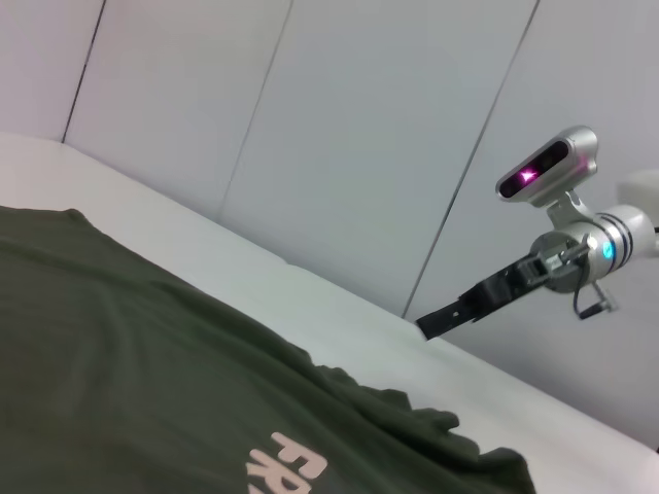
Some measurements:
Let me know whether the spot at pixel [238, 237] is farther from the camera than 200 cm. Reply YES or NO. NO
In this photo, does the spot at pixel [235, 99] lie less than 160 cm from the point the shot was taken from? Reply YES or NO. YES
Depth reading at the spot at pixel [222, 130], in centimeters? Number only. 111.5
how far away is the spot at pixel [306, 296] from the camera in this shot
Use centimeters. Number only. 87.4
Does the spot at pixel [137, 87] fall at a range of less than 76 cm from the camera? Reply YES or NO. NO
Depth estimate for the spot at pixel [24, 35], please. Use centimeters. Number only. 108.7
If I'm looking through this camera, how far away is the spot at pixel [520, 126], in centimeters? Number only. 90.4
